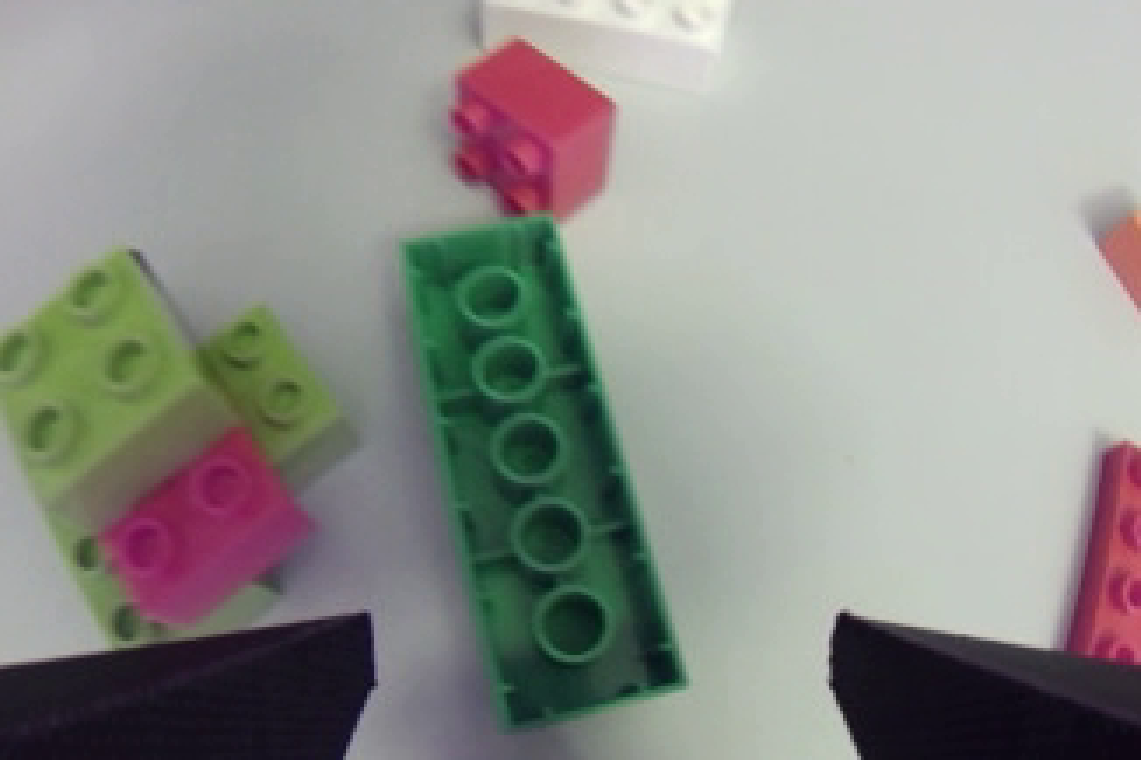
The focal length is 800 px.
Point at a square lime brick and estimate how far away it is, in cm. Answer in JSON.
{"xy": [267, 380], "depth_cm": 14.2}
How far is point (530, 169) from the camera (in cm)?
15.8
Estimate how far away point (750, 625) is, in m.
0.154
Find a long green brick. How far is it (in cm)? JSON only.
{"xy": [568, 611], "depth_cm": 13.4}
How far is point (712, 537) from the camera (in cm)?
16.0
